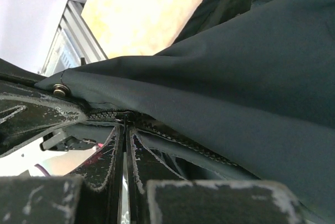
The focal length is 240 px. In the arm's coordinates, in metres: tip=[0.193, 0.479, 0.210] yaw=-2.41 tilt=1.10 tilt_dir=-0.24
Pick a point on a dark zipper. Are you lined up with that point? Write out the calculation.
Dark zipper: at (191, 143)
Going straight down, the gripper lands at: (248, 109)
Error right in the image ≈ 0.031 m (measured in the arm's xy plane; from this camera angle, the point appears left of the landing spot)
Error up in the image ≈ -0.008 m
Image right, in the arm's axes = (cos(yaw), sin(yaw)) = (cos(-2.41), sin(-2.41)) = (-0.744, -0.668)
Image up, in the arm's axes = (-sin(yaw), cos(yaw)) = (0.668, -0.744)
Move = error right × image right + error up × image up = 0.031 × (-0.744, -0.668) + (-0.008) × (0.668, -0.744) = (-0.028, -0.015) m
Target = tip + move = (0.193, 0.479) + (-0.028, -0.015) = (0.165, 0.464) m
Distance to move = √((-0.028)² + (-0.015)²) = 0.032 m
Lined up (within 0.02 m)? 0.032 ≥ 0.02, so no
